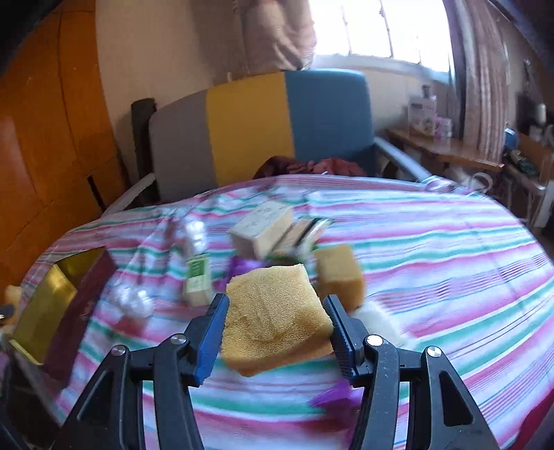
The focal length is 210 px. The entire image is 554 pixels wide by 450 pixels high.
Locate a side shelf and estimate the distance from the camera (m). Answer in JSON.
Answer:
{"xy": [447, 152], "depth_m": 0.609}

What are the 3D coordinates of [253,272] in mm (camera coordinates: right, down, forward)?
(-14, 20, 136)

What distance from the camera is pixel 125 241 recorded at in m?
0.408

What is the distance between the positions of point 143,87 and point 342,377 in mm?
1631

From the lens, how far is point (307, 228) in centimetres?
32.0

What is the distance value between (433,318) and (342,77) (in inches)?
38.45

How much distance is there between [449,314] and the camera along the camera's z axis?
0.184 metres

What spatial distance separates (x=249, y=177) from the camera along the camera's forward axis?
3.109ft

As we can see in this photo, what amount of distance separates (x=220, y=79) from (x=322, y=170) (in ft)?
2.969

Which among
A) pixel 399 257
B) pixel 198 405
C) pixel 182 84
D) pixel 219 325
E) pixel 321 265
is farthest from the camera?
pixel 182 84

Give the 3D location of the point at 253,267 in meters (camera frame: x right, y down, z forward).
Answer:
(-0.027, 0.032, 0.261)

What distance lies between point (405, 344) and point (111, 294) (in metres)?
0.424

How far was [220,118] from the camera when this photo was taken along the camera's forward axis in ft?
2.737

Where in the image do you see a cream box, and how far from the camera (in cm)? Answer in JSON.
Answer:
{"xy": [263, 228], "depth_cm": 29.3}

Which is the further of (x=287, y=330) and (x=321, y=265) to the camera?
(x=321, y=265)

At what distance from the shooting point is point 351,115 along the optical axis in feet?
2.521

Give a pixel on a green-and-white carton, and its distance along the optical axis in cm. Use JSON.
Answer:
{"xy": [197, 280], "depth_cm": 25.2}

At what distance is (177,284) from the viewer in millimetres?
287

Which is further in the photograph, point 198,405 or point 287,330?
point 198,405

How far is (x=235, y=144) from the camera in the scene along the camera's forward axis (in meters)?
0.880
